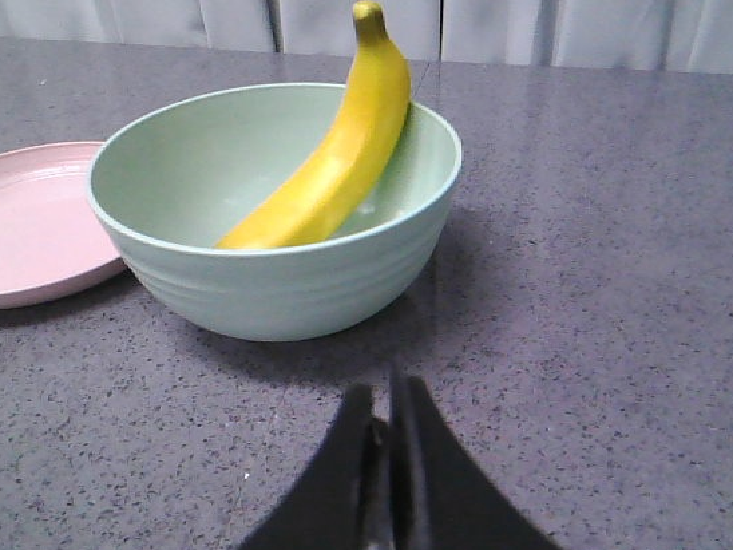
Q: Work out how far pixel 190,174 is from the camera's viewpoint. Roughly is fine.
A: 42 cm
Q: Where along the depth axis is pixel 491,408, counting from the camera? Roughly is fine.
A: 33 cm
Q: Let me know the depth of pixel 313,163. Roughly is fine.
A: 39 cm
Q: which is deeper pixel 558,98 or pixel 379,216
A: pixel 558,98
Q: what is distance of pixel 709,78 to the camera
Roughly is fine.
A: 69 cm
